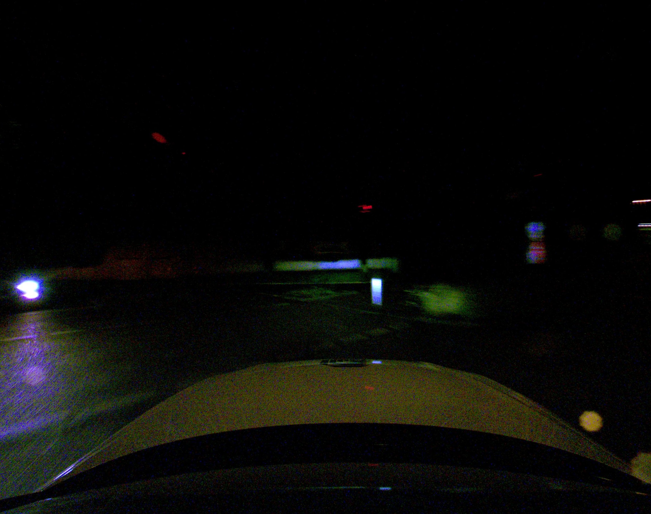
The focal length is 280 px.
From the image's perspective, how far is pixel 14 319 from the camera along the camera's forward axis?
7.82 metres

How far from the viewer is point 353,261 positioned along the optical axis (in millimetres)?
27493

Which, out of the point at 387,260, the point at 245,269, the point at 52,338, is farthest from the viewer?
the point at 387,260

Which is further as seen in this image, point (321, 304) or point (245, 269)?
point (245, 269)

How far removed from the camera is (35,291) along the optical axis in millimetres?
8729

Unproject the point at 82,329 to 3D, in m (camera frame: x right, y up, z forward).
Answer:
(-5.32, -1.58, 6.54)

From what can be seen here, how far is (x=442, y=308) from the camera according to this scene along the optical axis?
642 cm

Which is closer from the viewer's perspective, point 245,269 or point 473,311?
point 473,311

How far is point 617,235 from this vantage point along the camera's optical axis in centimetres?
2767

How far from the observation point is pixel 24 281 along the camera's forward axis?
8.74 metres

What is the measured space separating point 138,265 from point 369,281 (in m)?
23.3

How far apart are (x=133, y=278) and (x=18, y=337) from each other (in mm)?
24788

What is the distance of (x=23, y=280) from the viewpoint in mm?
9077

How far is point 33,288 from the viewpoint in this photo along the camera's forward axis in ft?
29.3

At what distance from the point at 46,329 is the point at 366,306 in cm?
753

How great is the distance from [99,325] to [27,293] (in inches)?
142

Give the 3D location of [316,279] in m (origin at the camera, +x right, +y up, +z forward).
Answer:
(-0.43, -1.27, 15.81)

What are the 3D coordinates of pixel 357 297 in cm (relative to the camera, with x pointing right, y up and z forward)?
(118, -141, 983)

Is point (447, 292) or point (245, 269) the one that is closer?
point (447, 292)

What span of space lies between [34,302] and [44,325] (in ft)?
8.05

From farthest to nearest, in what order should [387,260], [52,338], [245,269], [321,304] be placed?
[387,260]
[245,269]
[321,304]
[52,338]

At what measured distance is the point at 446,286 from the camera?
7229 mm

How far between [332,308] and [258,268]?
2013 centimetres
